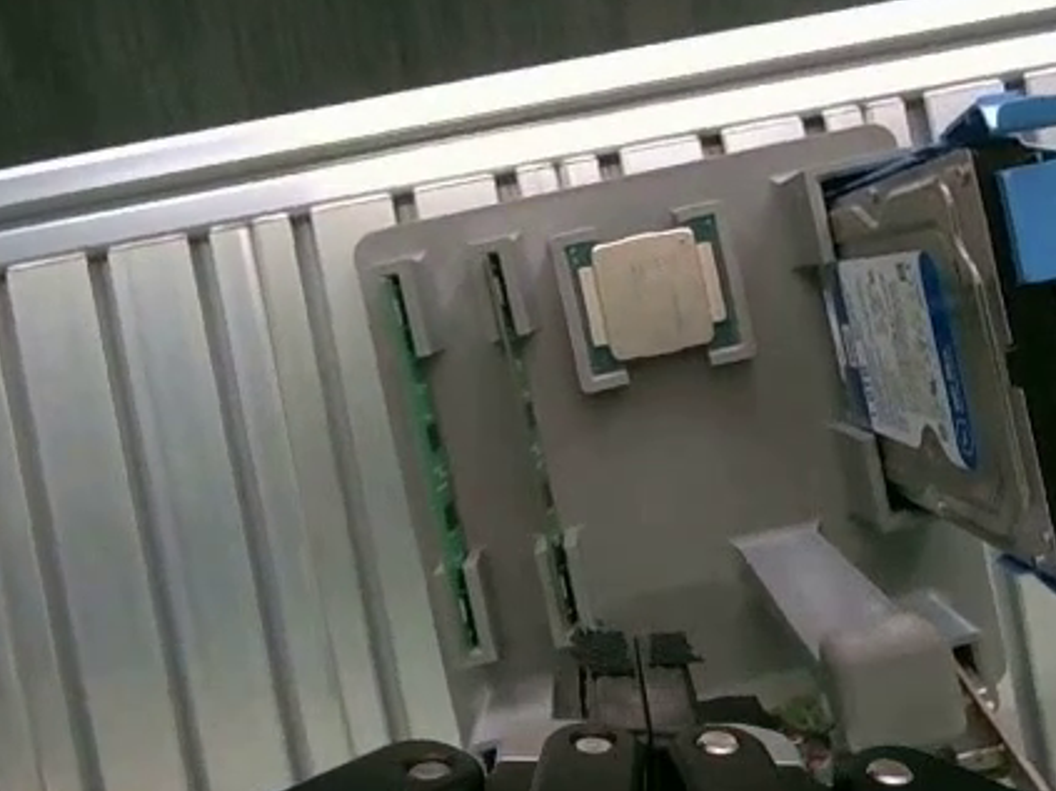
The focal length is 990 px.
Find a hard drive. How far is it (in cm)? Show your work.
Location: (962, 298)
Endpoints: (944, 147), (1010, 554)
Size in pixels = sqrt((1010 - 944)^2 + (554 - 147)^2) = 412 px
Physical size ≈ 10.2 cm
Distance from the camera = focal length * physical size / size in pixels = 990 * 10.2 / 412 = 24.5 cm
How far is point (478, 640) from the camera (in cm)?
35.1
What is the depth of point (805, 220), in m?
0.342
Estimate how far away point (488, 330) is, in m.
0.344
